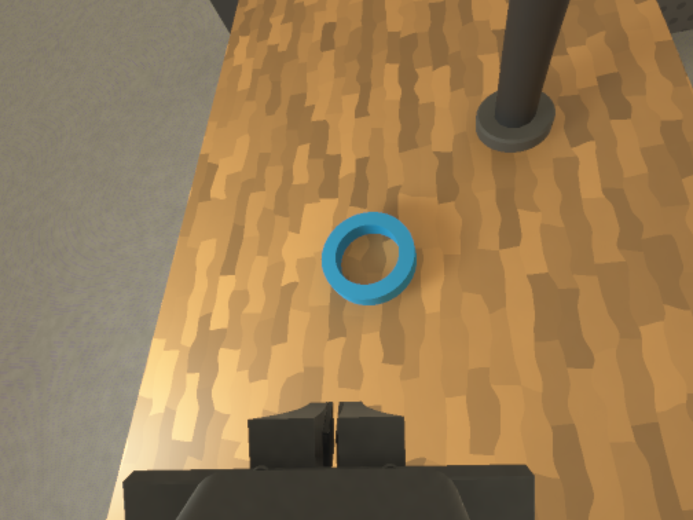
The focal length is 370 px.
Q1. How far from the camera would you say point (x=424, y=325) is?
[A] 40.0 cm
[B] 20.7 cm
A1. A

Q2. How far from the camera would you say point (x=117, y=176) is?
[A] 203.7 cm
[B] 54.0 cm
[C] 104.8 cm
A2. A

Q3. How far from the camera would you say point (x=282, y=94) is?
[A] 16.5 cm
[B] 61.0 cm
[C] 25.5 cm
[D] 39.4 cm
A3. B

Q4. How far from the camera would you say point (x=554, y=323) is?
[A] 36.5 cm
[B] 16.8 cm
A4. A

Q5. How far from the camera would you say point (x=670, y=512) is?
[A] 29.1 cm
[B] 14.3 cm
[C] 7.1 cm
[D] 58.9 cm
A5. A

